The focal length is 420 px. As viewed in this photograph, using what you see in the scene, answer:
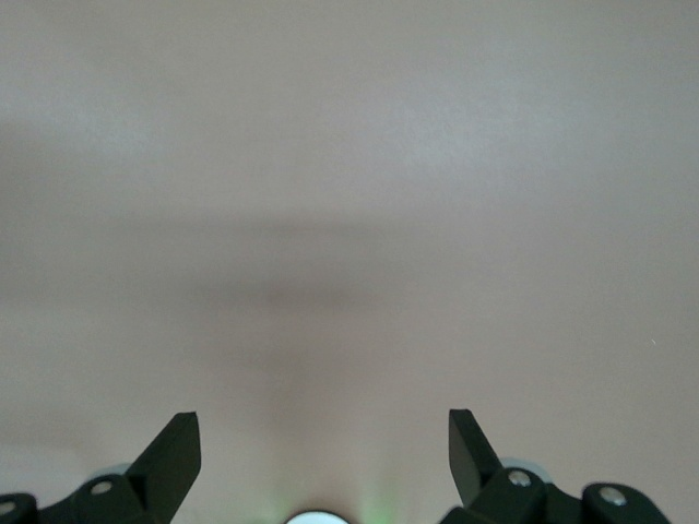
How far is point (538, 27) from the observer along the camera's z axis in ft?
1.80

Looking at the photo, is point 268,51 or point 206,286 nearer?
point 268,51

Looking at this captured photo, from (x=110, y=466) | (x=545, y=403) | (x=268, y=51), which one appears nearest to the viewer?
(x=268, y=51)

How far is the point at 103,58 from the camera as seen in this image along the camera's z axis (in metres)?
0.61

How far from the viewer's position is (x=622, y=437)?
2.146 feet

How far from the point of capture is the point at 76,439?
0.75 m

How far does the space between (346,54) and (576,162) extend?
0.35 m

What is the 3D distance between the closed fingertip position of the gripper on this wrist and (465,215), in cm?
49.5

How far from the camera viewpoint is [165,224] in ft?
2.15

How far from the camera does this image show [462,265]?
0.62 m

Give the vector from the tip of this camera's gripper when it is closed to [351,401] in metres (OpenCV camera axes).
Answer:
(0.009, 0.164, 0.522)

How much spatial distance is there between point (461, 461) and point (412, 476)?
0.65m

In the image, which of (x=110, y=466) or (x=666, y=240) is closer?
(x=666, y=240)

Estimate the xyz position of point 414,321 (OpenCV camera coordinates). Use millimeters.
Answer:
(95, 88, 648)

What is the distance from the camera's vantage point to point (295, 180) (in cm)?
62.1

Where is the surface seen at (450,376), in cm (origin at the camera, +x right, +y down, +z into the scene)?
(15.4, 17.6, 66.0)

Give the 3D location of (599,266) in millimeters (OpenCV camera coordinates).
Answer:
(356, 5, 604)

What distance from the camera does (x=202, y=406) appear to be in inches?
28.11

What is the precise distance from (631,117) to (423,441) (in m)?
0.57

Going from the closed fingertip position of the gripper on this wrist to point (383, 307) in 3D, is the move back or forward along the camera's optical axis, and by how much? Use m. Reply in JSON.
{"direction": "forward", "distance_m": 0.484}

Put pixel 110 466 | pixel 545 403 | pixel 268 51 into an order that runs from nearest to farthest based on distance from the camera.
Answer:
1. pixel 268 51
2. pixel 545 403
3. pixel 110 466

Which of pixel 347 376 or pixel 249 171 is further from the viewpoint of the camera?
pixel 347 376

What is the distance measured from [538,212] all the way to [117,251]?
0.65 meters

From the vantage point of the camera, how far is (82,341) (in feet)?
2.33

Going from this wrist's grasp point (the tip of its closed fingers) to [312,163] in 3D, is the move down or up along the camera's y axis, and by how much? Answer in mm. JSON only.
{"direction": "up", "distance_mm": 206}

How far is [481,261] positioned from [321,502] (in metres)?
0.50

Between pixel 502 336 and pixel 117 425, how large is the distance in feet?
2.21
